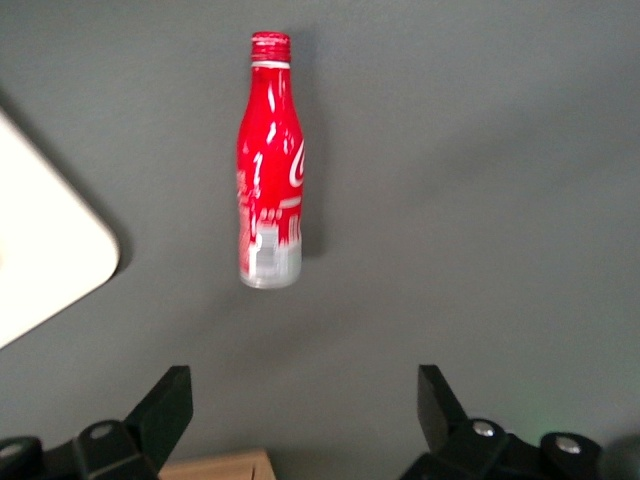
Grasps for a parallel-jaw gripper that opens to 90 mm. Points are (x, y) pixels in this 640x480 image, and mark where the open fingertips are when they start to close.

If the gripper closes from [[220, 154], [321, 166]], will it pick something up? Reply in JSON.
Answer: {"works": true}

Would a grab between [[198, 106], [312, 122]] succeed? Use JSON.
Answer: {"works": false, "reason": "off_balance"}

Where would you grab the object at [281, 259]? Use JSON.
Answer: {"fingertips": [[226, 163], [317, 166]]}

